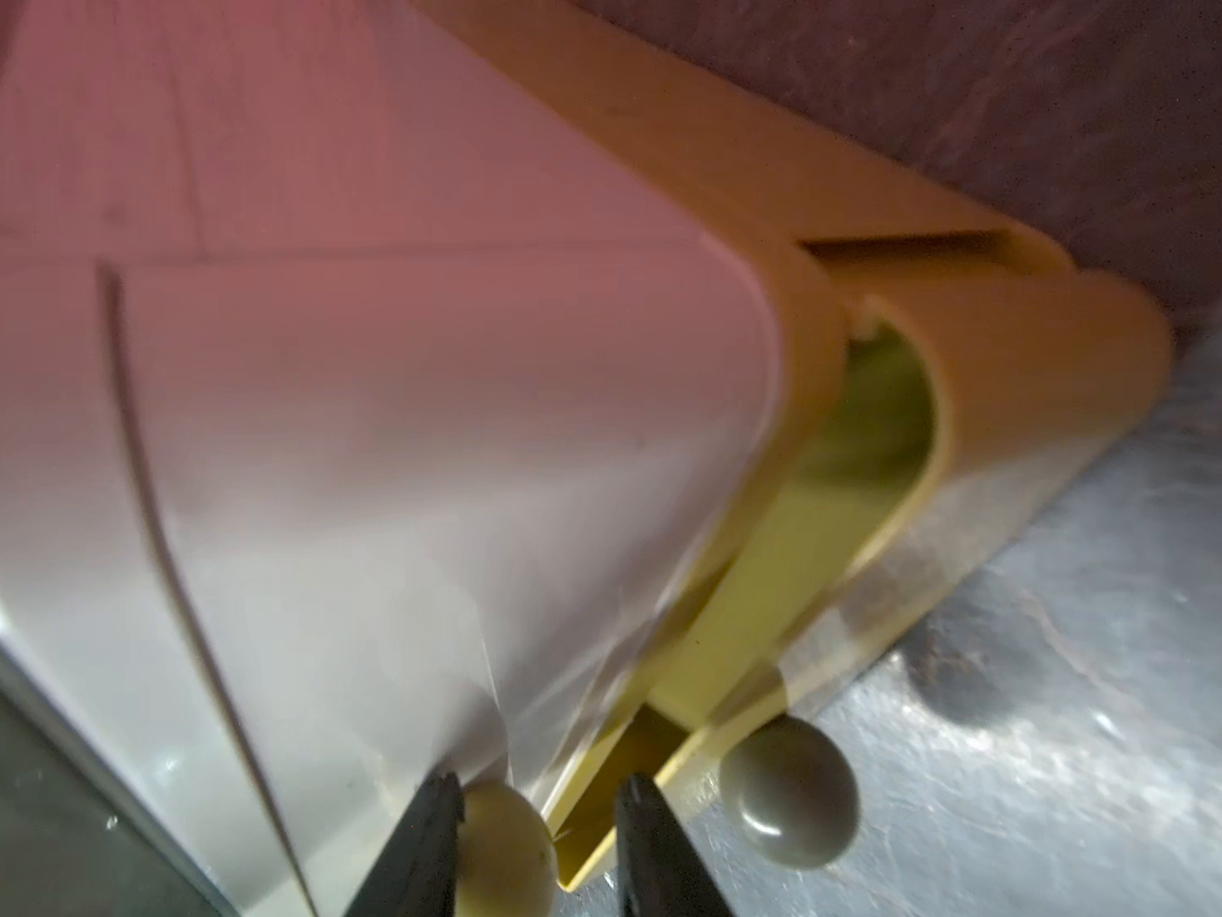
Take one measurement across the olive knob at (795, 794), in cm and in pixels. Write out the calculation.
Actual size ~ 2.7 cm
Endpoints: (743, 834), (846, 758)
Apparent size = sqrt((846 - 743)**2 + (834 - 758)**2) = 128 px
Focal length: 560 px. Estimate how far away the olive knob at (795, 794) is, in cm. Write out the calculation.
Distance from the camera = focal length * actual size / apparent size = 560 * 2.7 / 128 = 11.8 cm
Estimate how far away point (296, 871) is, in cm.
9.4
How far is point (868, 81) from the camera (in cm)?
11.7
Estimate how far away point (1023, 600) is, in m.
0.11
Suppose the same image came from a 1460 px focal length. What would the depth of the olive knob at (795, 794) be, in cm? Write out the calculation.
Distance from the camera = focal length * actual size / apparent size = 1460 * 2.7 / 128 = 30.8 cm
